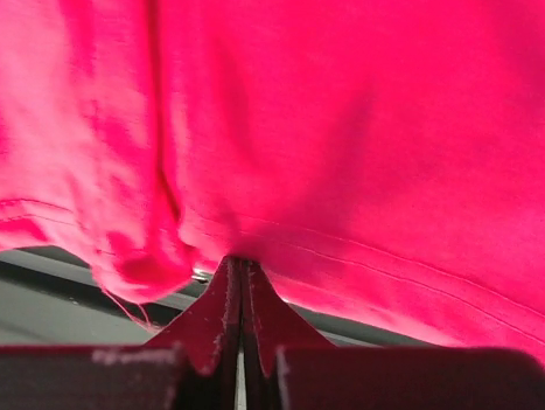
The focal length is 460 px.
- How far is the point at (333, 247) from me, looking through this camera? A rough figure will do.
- 125 millimeters
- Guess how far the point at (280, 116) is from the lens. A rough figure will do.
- 104 millimeters
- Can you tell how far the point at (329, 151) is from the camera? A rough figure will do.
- 107 millimeters
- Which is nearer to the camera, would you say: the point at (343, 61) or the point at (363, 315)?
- the point at (343, 61)
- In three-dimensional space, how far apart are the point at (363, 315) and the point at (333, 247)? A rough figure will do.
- 27 millimeters
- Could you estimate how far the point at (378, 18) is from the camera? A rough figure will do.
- 87 millimeters
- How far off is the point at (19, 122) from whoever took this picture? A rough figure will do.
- 133 millimeters
